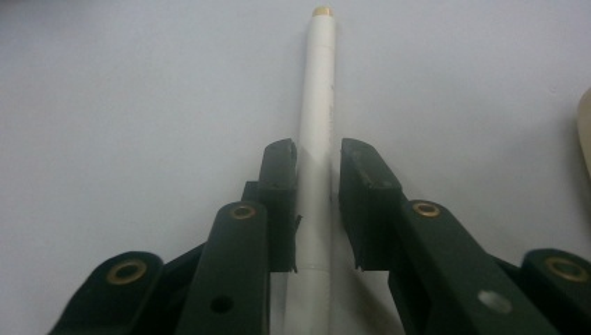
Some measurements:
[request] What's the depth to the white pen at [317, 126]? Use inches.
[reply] 4.1 in, roughly.
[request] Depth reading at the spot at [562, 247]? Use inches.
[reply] Around 3.9 in.
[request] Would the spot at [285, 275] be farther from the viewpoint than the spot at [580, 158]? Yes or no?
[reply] No
